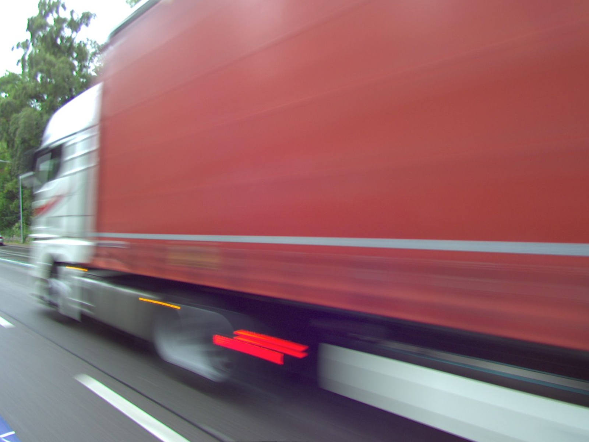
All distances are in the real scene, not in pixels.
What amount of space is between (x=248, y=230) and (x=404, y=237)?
47.3 inches

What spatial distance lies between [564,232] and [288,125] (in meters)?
1.73

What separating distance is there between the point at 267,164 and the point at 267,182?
0.46ft

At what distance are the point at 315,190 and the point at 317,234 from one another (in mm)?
333

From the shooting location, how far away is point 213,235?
303 centimetres

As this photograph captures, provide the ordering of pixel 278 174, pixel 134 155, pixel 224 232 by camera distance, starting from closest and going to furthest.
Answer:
pixel 278 174 < pixel 224 232 < pixel 134 155

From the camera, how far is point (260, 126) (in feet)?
9.41

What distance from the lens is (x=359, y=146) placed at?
2.36 metres

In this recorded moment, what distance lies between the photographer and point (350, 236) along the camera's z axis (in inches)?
87.0

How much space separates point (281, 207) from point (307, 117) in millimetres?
651

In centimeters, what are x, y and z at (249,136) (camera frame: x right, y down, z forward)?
(-36, -66, 293)

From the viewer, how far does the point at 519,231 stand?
1746mm

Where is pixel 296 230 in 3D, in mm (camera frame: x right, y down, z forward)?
(11, 66, 2569)

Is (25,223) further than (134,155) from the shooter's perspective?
Yes

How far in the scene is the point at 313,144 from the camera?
2.55 metres

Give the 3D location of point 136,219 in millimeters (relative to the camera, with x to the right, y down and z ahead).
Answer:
(-2127, -19, 4804)

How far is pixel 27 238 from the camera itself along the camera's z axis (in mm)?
36090

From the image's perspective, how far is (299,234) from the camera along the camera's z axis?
8.00 ft

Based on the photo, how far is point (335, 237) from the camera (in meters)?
2.29

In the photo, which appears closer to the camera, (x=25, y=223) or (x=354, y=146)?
(x=354, y=146)

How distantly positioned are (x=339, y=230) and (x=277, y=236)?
495 mm

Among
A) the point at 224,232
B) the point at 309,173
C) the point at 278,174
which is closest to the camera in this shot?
the point at 309,173

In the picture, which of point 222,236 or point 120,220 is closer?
point 222,236
